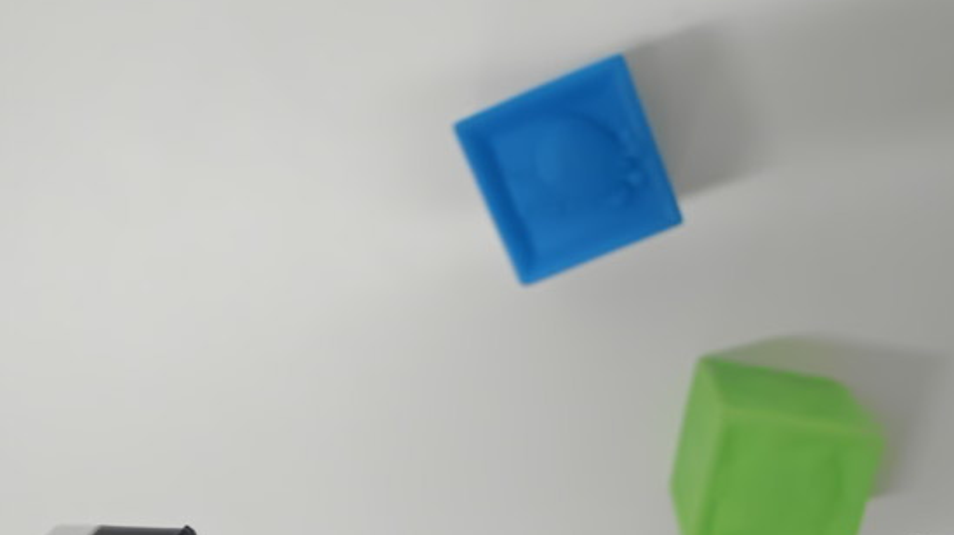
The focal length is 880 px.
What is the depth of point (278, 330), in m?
0.33
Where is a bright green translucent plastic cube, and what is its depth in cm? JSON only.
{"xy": [777, 459], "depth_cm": 28.8}
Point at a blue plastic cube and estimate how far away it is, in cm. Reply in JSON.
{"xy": [565, 157], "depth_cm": 26.6}
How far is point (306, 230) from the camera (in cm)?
32.2
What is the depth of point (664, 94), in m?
0.31
